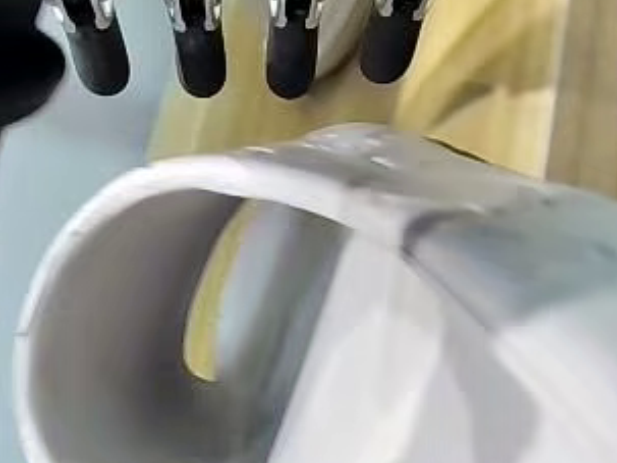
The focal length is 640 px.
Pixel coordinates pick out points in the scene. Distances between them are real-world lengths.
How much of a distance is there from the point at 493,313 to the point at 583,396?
0.039 ft

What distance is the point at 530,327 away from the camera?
73 millimetres

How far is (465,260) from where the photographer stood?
0.078 meters

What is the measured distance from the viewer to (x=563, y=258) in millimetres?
79

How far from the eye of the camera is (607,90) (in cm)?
15.6

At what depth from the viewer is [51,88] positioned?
0.060 metres

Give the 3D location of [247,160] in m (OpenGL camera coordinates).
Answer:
(-0.009, 0.011, -0.097)

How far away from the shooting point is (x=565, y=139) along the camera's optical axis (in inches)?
5.97

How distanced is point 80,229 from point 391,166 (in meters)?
0.062

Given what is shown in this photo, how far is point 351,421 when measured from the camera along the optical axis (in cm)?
13.8

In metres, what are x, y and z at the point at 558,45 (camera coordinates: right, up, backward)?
(0.059, 0.044, -0.157)

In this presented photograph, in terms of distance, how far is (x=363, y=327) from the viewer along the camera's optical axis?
144mm

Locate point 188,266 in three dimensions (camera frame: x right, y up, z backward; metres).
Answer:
(-0.031, -0.009, -0.163)

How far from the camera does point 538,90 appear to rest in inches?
6.23
